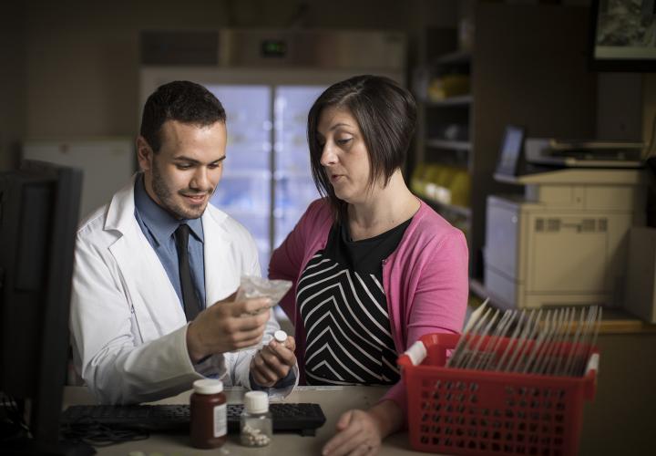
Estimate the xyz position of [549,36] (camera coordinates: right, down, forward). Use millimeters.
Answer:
(1289, -1114, 4414)

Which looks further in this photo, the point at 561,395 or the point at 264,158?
the point at 264,158

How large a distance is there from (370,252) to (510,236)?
1.66m

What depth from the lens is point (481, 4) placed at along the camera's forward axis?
4.46 meters

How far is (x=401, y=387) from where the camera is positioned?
1603 mm

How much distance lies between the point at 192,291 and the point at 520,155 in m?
2.22

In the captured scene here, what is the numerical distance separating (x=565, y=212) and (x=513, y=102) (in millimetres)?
1385

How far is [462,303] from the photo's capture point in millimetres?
1786

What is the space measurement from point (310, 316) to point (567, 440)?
32.1 inches

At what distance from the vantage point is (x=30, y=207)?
122 centimetres

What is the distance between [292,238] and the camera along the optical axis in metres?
2.33

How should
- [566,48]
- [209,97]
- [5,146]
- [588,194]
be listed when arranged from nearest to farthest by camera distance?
1. [209,97]
2. [588,194]
3. [566,48]
4. [5,146]

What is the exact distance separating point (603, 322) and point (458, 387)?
1.85 m

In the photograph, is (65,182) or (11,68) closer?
(65,182)

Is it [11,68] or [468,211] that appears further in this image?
[11,68]

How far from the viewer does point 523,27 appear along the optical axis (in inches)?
174

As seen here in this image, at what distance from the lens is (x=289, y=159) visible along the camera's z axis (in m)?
6.30

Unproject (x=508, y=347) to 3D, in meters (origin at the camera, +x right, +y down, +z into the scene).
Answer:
(0.36, 0.24, 1.51)

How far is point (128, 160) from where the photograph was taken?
609cm

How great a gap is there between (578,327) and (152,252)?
1.02 m

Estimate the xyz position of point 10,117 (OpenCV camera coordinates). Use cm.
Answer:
(-257, -90, 615)

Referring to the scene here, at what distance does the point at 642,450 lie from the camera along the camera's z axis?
121 inches

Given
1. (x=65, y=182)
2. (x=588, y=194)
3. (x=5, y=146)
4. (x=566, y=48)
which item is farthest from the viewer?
(x=5, y=146)
